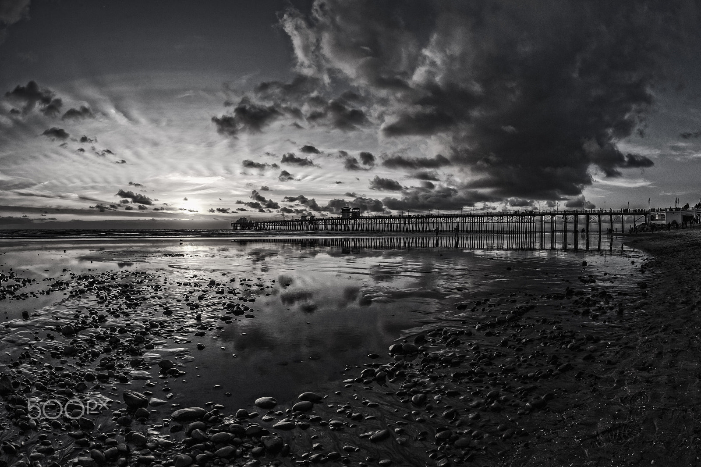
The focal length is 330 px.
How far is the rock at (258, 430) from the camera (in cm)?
404.7
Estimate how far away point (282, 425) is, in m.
4.19
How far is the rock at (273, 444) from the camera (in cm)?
382.2
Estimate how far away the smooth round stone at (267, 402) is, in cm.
469.1
